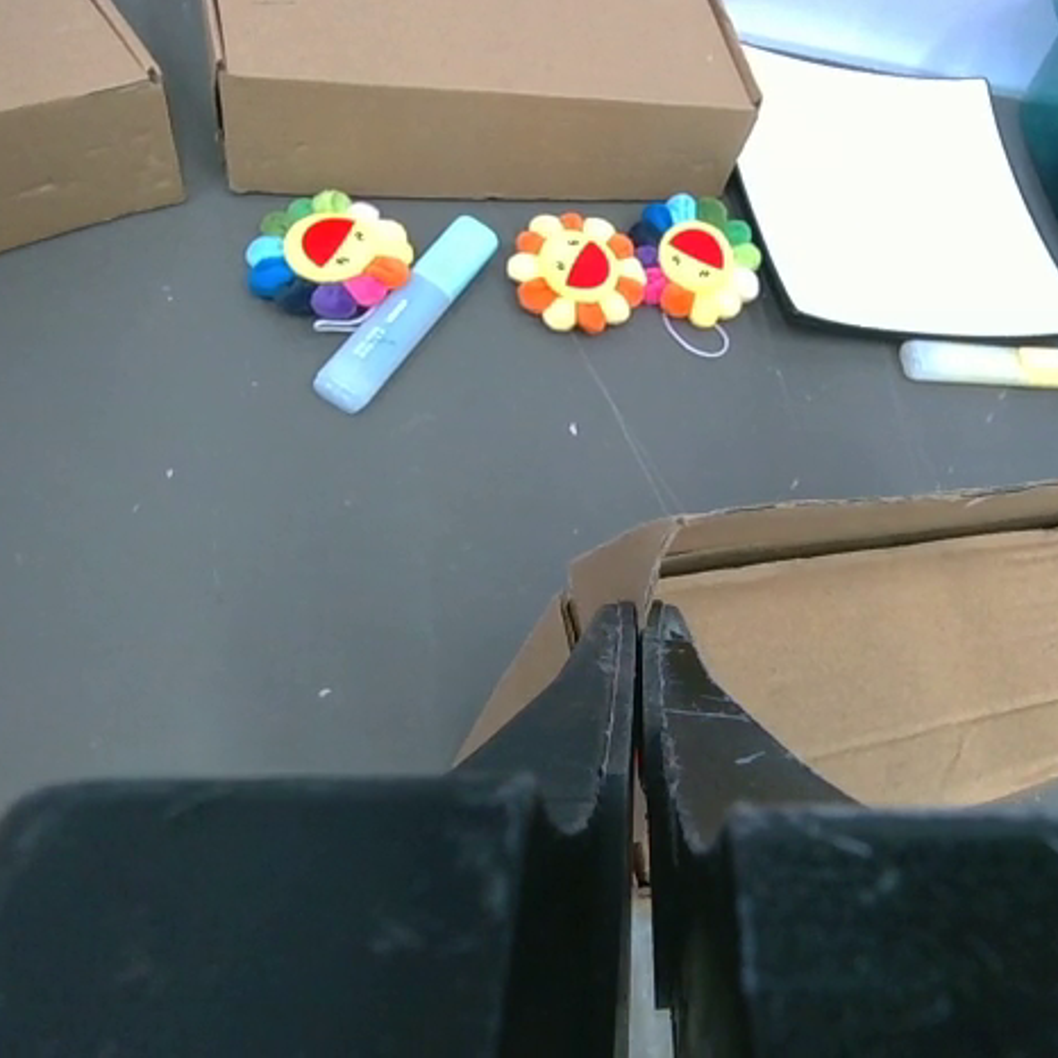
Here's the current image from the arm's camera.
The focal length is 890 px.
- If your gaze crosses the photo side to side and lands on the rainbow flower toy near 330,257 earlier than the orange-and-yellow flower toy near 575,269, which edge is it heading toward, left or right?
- right
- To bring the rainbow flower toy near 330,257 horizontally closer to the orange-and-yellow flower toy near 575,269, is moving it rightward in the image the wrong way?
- no
